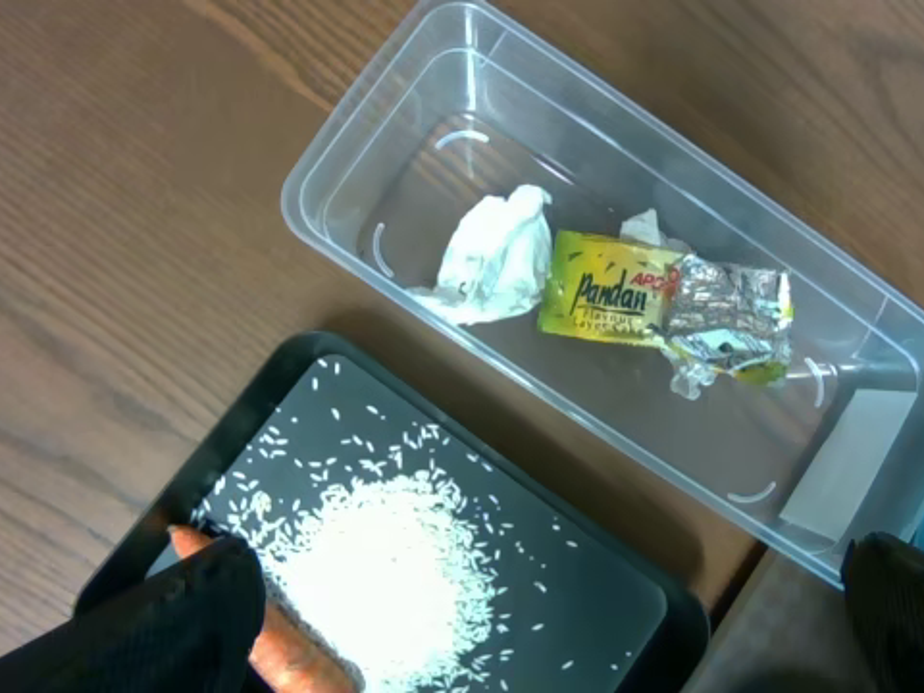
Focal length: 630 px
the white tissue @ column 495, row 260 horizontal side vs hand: left
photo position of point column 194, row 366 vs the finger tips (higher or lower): higher
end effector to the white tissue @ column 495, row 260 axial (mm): 241
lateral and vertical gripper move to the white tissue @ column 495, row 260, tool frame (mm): left: 28, down: 31
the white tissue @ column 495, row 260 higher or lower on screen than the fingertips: higher
